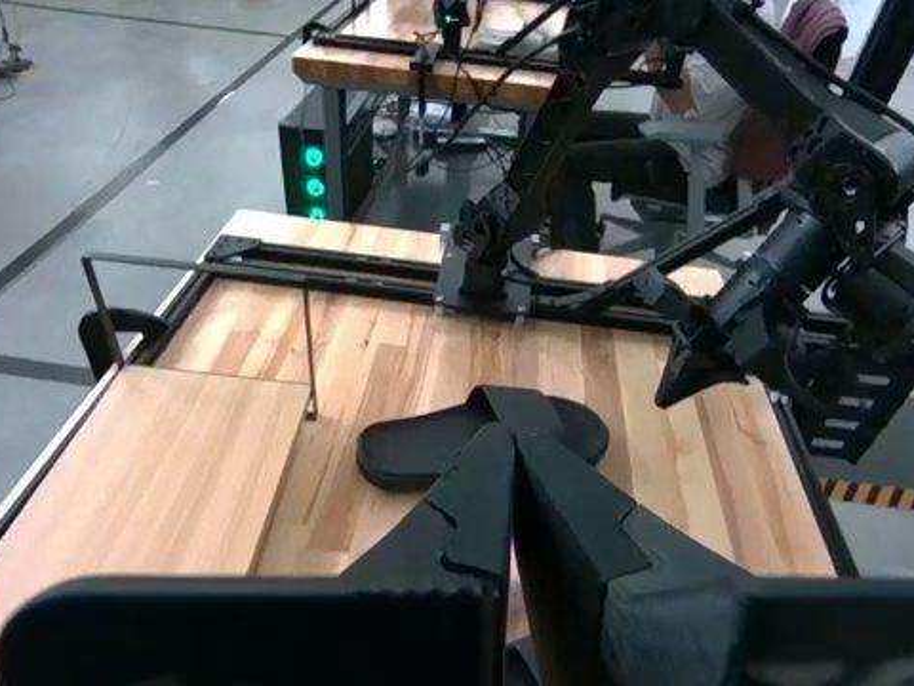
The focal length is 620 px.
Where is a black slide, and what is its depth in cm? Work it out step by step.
Pixel: (408, 446)
Opposite edges: (358, 451), (597, 416)
Apparent span = √((597 - 358)² + (451 - 416)²) = 242 px
Physical span ≈ 25.8 cm
Depth = focal length × physical span / apparent span = 620 × 25.8 / 242 = 66.1 cm
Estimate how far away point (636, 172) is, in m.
2.140
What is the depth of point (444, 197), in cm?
284.1
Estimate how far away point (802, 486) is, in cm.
66.4
